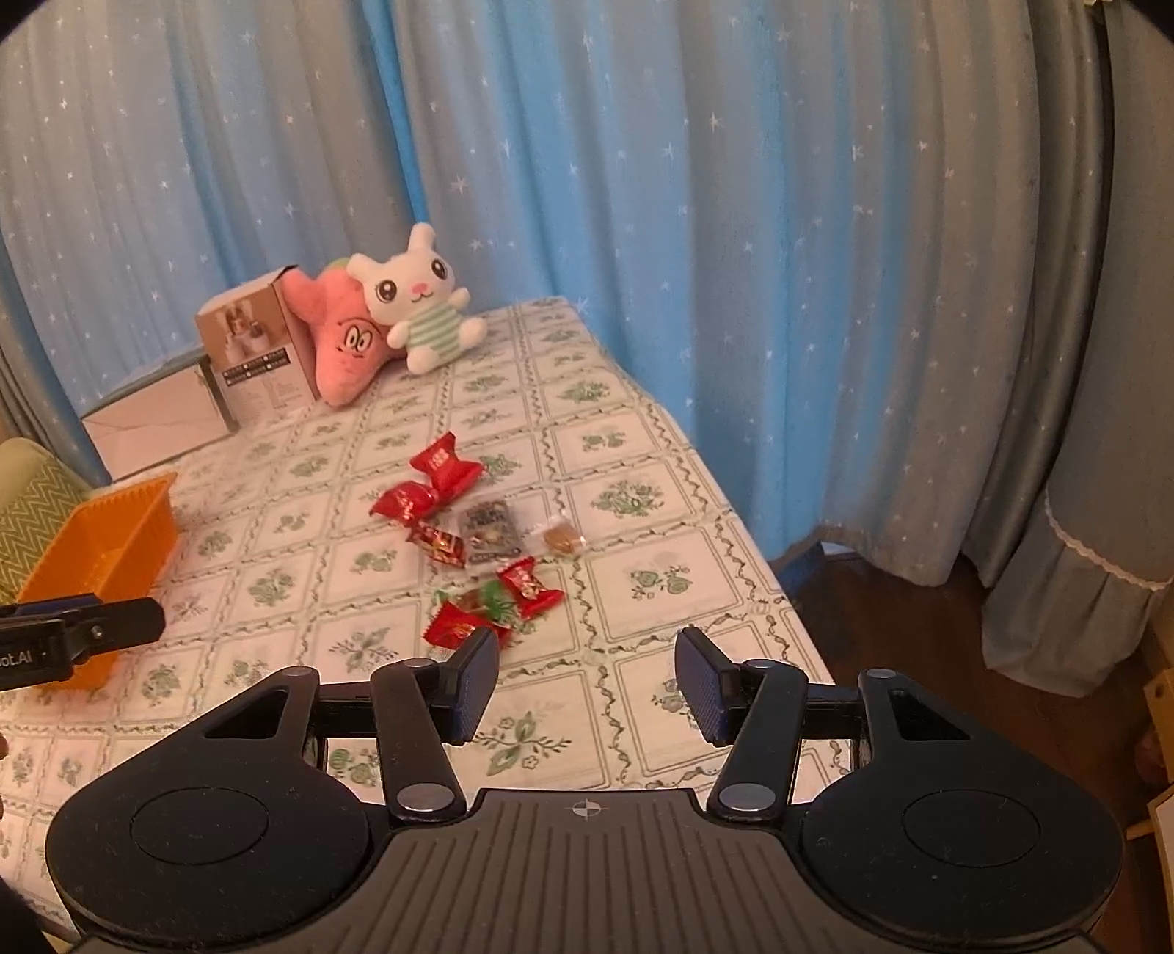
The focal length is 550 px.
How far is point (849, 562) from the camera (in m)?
1.278
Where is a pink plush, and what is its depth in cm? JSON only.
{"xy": [352, 346], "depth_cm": 65.0}
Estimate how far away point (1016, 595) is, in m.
0.910
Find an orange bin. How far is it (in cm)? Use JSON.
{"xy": [124, 518], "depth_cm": 47.9}
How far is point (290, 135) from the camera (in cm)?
67.6
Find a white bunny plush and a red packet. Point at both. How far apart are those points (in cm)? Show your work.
White bunny plush: pixel (413, 296), depth ≈ 61.7 cm
Red packet: pixel (519, 577), depth ≈ 34.7 cm
Difference in the image plane ≈ 34.9 cm
Depth difference = 61.7 − 34.7 = 27.0 cm
Straight-line distance = √(difference in the image plane² + depth difference²) = √(34.9² + 27.0²) = 44.1 cm
